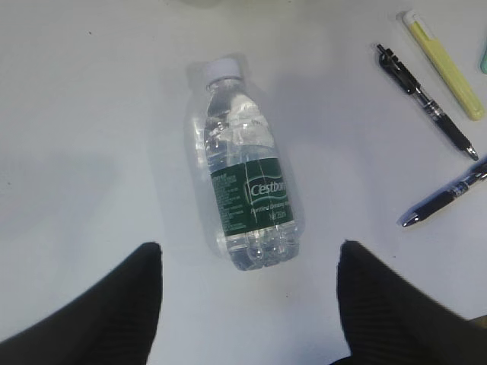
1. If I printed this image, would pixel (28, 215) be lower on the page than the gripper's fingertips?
No.
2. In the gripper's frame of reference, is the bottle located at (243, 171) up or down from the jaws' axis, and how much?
Down: 3.2 centimetres.
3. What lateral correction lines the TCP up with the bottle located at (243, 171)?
Left: 0.3 centimetres.
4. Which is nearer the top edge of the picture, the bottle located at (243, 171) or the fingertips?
The bottle located at (243, 171).
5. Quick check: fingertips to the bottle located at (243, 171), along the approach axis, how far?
16.9 centimetres.
